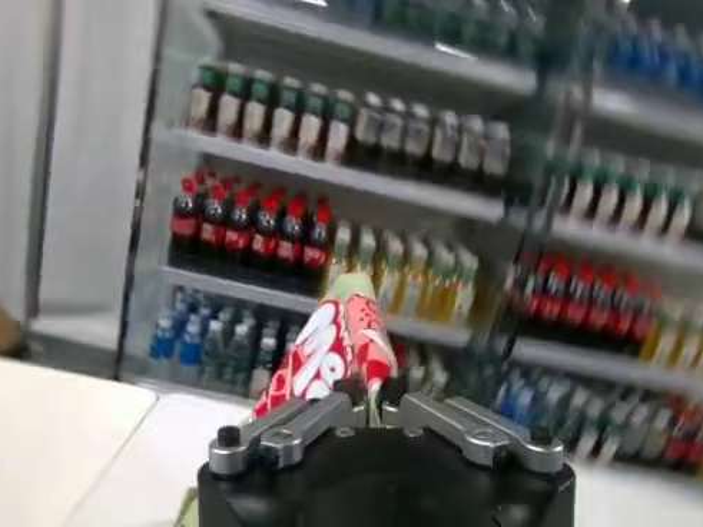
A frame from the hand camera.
- Tell me the distance between the camera and point column 550, row 122. A rough figure will do. Reply in plain English.
- Point column 550, row 122 appears at a camera distance of 4 feet.
- Estimate how far from the lens point column 484, row 60 is. A rough figure will do. Reply in plain English.
- The depth of point column 484, row 60 is 4 feet.
- Let me know the depth of point column 477, row 358. A rough figure will do. Reply in plain English.
- From the viewpoint of this photo, point column 477, row 358 is 4 feet away.
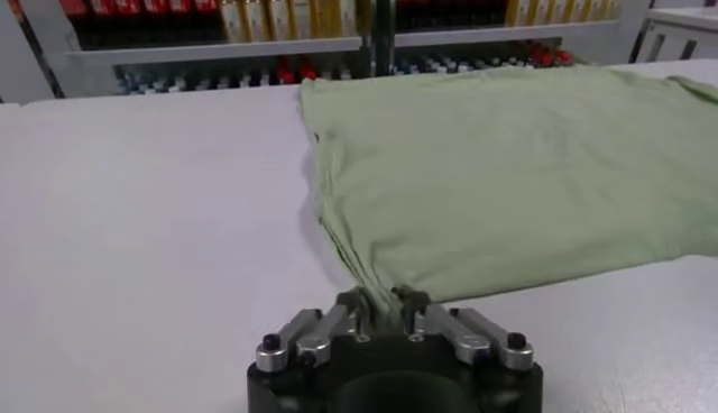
- Tell me the distance between the camera and point column 403, row 258. A rough figure will do. Reply in plain English.
- Point column 403, row 258 appears at a camera distance of 1 foot.
- Let me know the depth of point column 113, row 204. A rough figure will do. Reply in plain English.
- From the viewpoint of this photo, point column 113, row 204 is 1 foot away.
